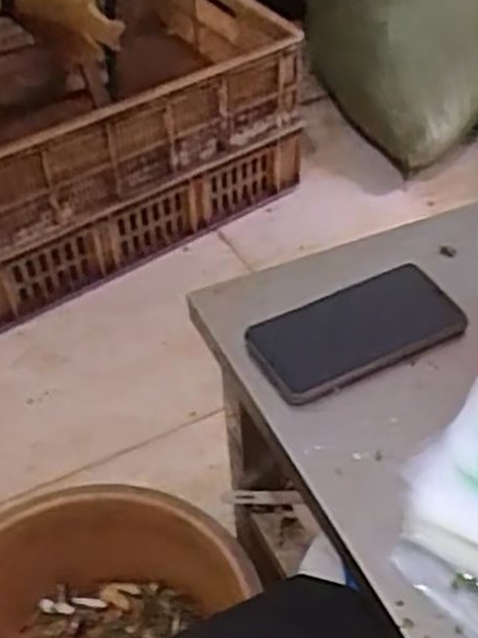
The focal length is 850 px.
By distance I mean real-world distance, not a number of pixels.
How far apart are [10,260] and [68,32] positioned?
322 millimetres

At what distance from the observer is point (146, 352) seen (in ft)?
4.251

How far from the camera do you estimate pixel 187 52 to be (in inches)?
70.63

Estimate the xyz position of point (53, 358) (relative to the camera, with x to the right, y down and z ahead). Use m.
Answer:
(-0.273, 0.064, 1.316)

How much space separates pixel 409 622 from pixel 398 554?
0.043m

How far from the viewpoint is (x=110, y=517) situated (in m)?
0.926

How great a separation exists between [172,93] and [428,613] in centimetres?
100.0

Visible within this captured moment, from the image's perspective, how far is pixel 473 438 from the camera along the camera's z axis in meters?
0.535

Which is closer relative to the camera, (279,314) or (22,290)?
(279,314)

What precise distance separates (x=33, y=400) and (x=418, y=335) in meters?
0.737

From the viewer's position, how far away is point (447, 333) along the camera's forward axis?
629 millimetres

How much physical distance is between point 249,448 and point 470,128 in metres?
1.104

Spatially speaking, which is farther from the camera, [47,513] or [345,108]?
[345,108]

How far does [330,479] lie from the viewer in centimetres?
53.1

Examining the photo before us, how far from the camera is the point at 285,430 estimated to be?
1.827 ft

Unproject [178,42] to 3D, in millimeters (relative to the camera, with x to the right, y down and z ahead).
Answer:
(-109, -525, 1785)

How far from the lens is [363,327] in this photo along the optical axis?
639mm

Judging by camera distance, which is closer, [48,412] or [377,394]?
[377,394]

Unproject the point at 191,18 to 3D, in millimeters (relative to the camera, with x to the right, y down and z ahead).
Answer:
(-76, -532, 1661)

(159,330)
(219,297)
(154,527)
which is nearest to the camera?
(219,297)

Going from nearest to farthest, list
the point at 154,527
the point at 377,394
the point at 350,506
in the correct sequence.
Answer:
the point at 350,506, the point at 377,394, the point at 154,527

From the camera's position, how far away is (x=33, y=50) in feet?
4.970

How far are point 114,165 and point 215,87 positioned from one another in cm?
19.7
